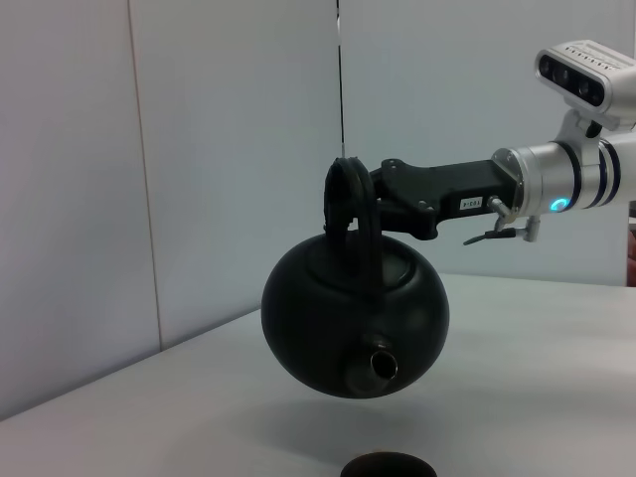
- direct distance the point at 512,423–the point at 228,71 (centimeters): 51.1
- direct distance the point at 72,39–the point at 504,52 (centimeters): 55.9
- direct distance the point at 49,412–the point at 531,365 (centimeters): 41.8
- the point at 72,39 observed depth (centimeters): 55.5
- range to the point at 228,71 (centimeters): 73.5
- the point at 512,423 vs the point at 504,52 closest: point at 512,423
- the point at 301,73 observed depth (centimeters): 86.9
